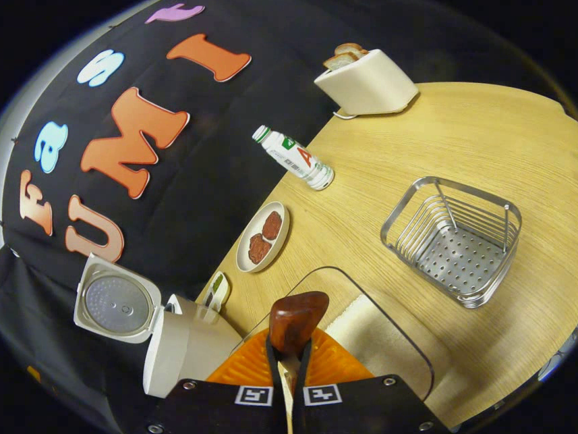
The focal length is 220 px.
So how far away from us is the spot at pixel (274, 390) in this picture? 6.0 cm
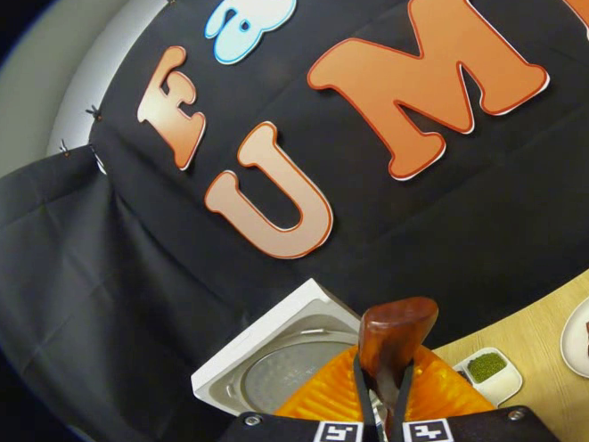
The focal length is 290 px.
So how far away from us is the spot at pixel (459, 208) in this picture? 47.7 cm
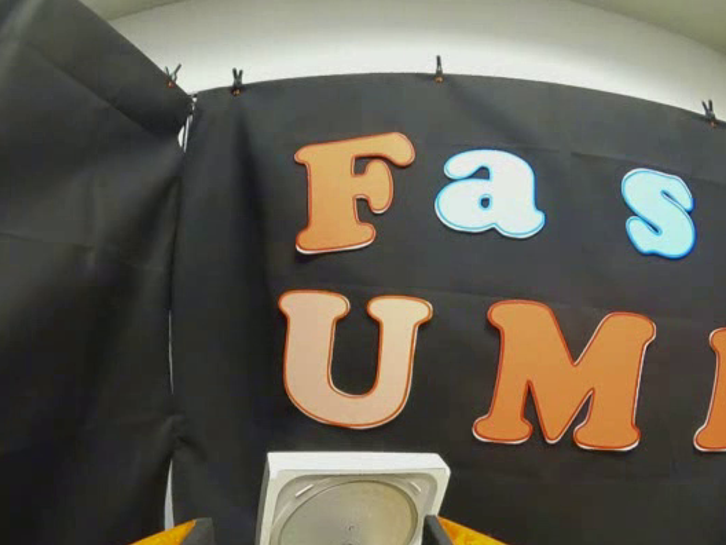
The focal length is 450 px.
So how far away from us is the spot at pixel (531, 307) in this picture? 83.8 cm
